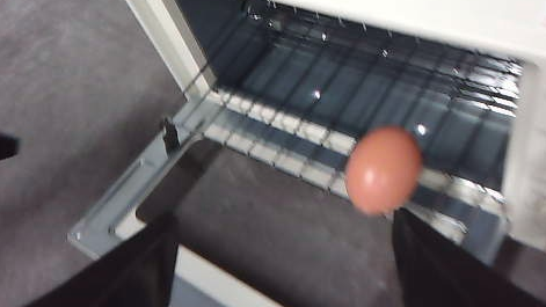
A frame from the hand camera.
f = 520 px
After a pan to centre the egg @ [384, 166] that goes twice as far as needed, on which side of centre does the egg @ [384, 166] end up, right or left?
(A) left
(B) right
-> A
Poking the egg @ [384, 166] so it moves toward the image's vertical centre line: left or right side?
(A) right
(B) left
-> A
